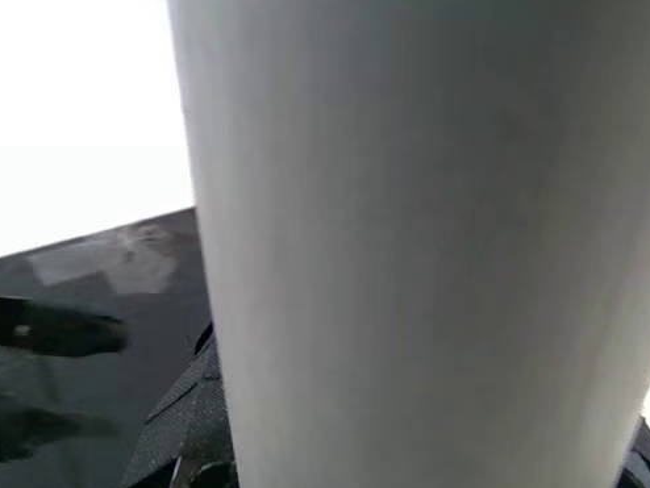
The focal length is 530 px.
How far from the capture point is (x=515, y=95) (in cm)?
3.7

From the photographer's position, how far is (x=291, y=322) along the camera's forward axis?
0.161 ft

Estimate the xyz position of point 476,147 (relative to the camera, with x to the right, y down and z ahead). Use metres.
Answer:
(0.011, -0.007, 0.038)

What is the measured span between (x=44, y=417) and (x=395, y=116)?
0.299 meters

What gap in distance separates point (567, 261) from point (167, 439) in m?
0.050

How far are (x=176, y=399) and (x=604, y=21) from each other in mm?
64

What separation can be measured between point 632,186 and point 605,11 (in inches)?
0.53

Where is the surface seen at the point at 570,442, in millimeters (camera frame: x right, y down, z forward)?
(25, 20, 54)

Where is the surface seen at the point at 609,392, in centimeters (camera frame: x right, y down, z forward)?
(2.8, 1.5, 5.2)

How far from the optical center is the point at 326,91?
1.51 inches

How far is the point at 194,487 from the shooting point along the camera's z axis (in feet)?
0.196

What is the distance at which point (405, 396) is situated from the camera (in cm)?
4.9

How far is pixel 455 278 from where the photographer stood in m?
0.043

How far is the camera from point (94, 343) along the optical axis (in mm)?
330

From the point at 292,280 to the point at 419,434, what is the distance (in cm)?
2.0

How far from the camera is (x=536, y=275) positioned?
43mm

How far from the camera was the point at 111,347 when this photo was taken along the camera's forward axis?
0.329m

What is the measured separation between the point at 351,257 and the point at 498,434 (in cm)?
2.4
